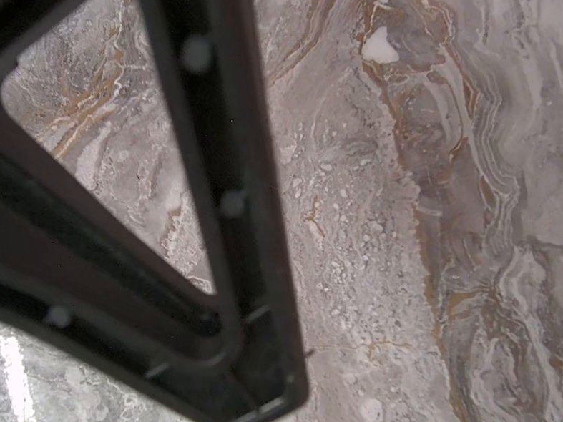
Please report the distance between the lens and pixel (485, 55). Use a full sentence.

Pixel (485, 55) lies at roughly 27.5 centimeters from the camera.

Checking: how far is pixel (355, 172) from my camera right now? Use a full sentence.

Looking through the camera, pixel (355, 172) is about 25.0 centimeters away.

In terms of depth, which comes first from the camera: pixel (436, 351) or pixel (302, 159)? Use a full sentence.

Measured from the camera, the closer of pixel (436, 351) and pixel (302, 159) is pixel (436, 351).

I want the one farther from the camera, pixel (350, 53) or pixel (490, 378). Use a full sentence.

Of the pair pixel (350, 53) and pixel (490, 378), the one farther out is pixel (350, 53).

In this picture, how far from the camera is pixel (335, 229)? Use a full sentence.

The range from the camera to pixel (335, 229) is 23.9 centimeters.

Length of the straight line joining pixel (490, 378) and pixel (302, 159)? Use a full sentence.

The estimated distance from pixel (302, 159) to pixel (490, 378) is 12.9 centimeters.

